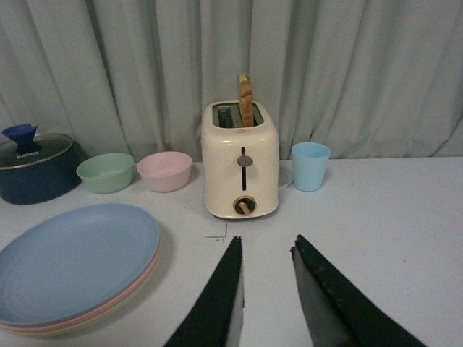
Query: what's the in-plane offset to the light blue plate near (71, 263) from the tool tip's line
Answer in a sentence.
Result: To face the light blue plate head-on, the hand should translate 25.2 cm left and 26.0 cm down.
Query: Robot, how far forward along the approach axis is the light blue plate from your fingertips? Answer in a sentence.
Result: Moving straight along its axis, the tool tip reaches the level of the light blue plate after 23.2 cm.
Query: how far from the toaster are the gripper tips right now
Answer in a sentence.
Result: Right now, the toaster is 35.1 cm from the gripper tips.
